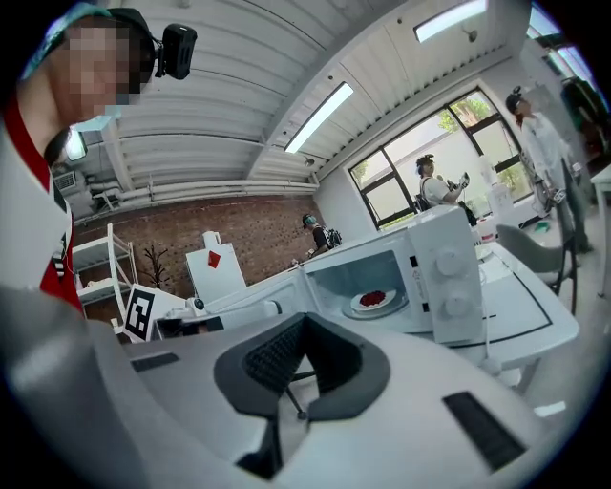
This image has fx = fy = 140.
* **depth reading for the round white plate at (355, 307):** 41 cm.
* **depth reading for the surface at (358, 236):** 316 cm.
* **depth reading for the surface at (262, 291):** 35 cm.
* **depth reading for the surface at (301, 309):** 40 cm.
